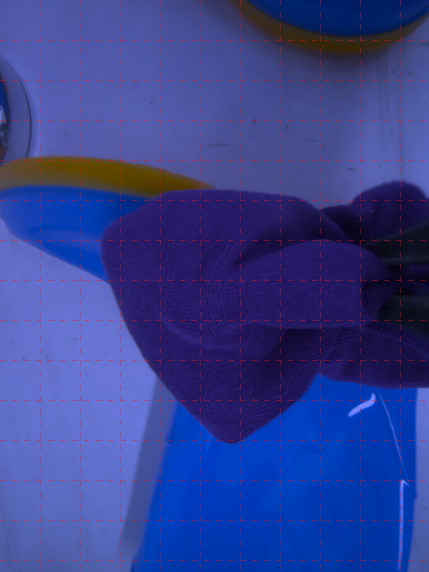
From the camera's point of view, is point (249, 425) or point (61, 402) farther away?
point (61, 402)
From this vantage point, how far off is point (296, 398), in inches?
3.3 inches
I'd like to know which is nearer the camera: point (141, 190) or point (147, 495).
point (141, 190)
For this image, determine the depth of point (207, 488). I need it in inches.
6.3 inches
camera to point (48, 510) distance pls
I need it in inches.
8.4 inches
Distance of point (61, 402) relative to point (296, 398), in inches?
7.9 inches
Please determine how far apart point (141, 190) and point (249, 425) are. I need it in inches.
3.8 inches
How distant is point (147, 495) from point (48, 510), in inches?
3.6 inches
